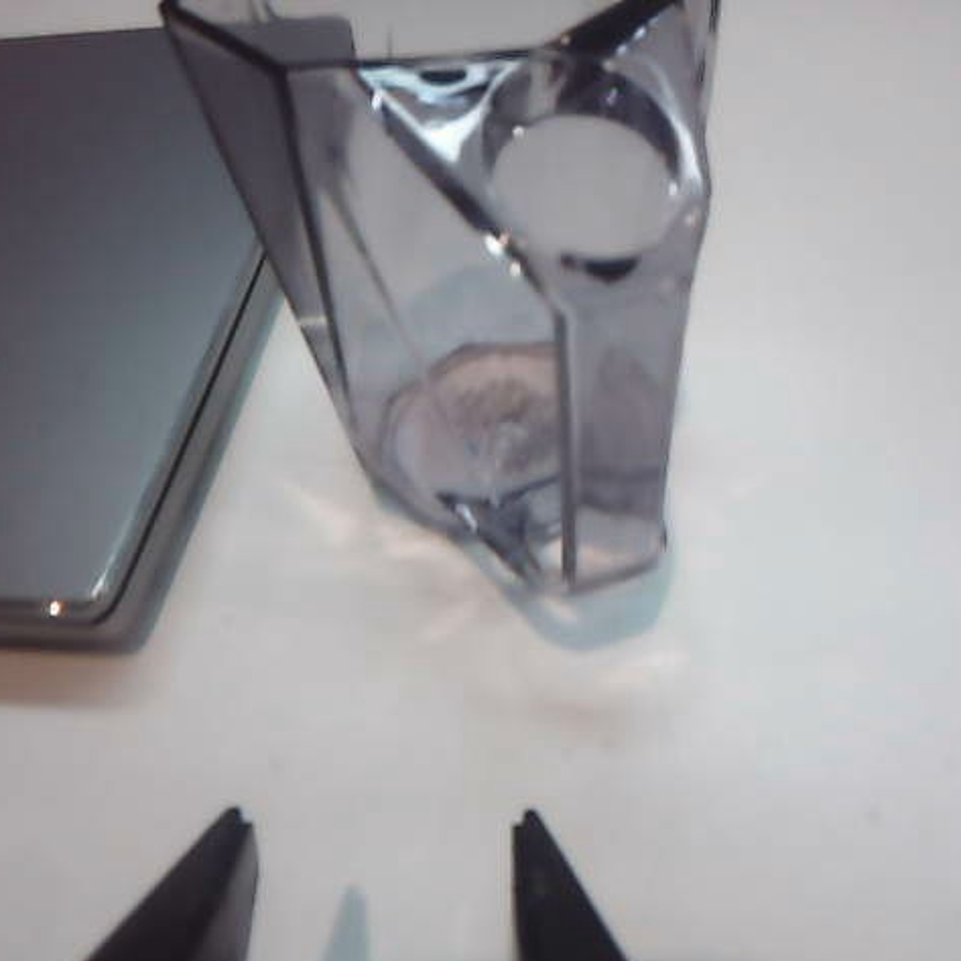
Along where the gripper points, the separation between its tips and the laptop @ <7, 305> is 15 centimeters.
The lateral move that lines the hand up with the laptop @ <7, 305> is 11 centimeters to the left.
